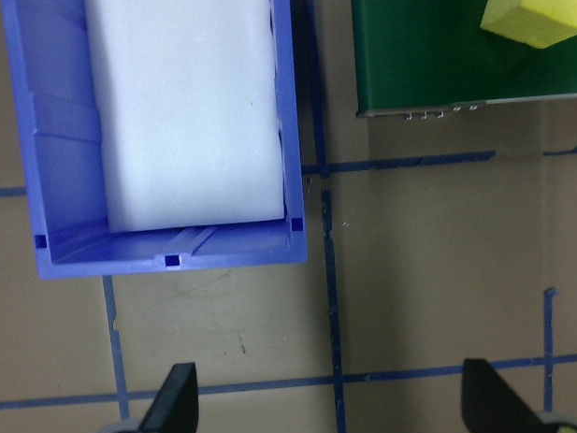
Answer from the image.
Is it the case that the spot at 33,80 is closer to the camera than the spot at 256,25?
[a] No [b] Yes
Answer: [b] Yes
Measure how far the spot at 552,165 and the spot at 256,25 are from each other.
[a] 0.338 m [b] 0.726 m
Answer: [a] 0.338 m
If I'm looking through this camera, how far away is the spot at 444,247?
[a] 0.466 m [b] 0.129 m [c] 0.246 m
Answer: [a] 0.466 m
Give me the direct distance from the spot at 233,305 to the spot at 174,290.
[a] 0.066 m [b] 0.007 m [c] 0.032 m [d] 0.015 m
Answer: [a] 0.066 m
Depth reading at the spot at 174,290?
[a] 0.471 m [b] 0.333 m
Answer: [a] 0.471 m
